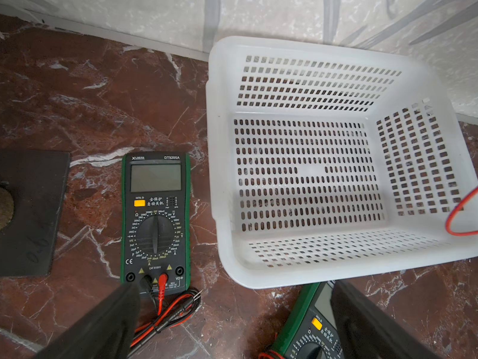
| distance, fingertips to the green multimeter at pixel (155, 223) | 182 millimeters. |
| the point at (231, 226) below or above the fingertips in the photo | Above. |
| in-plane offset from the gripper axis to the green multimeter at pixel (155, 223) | Left 98 millimeters / down 71 millimeters. |
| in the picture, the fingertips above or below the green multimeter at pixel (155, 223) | Below. |
